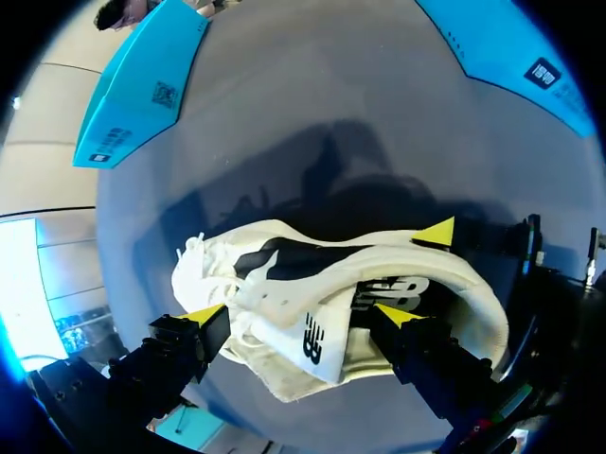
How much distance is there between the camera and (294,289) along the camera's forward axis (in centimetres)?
9.5

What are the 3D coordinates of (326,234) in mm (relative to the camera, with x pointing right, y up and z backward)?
(23, -2, -184)

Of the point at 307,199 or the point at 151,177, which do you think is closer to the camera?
the point at 307,199

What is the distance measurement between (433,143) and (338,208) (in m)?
0.11

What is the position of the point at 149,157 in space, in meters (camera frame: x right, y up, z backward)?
(-0.277, 0.135, -0.269)

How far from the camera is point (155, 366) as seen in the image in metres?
0.04

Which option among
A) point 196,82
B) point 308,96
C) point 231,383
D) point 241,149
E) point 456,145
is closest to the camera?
point 456,145

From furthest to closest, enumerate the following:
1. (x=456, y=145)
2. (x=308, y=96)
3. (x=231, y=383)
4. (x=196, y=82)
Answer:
1. (x=231, y=383)
2. (x=196, y=82)
3. (x=308, y=96)
4. (x=456, y=145)

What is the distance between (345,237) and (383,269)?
0.09m

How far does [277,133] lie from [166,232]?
0.729 ft

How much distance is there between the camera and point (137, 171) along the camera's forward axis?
0.940ft

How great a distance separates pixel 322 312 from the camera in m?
0.09

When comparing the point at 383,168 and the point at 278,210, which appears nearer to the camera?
the point at 383,168

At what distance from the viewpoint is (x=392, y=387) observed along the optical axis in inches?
6.68

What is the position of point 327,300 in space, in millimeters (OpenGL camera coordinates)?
(12, -33, -91)

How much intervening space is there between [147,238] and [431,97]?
1.503 ft

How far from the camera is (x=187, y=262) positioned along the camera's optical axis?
0.539ft

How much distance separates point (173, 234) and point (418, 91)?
0.36 metres

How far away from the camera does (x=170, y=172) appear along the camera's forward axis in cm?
24.7

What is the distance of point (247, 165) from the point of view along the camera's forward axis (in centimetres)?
20.3

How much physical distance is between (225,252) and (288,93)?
17.8cm

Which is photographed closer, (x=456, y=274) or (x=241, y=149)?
(x=456, y=274)

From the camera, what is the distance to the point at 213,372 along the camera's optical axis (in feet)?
0.86
